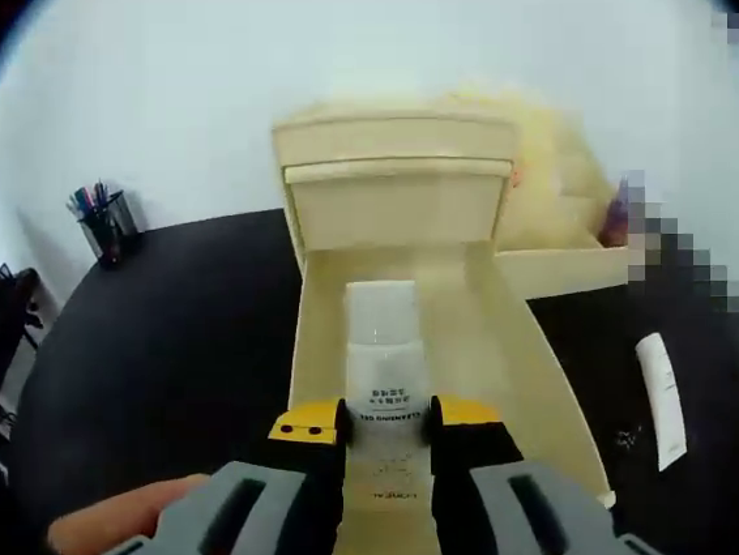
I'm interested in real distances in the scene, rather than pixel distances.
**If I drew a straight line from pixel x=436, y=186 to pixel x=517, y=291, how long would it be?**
Approx. 0.121 m

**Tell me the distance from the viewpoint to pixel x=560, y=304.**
Approx. 0.205 m

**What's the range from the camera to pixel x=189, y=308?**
Approx. 0.225 m

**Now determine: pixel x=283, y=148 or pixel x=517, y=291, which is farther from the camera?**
Pixel x=517, y=291

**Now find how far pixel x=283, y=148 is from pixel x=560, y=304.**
Approx. 0.247 m

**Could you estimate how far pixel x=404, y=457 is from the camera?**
Approx. 0.087 m

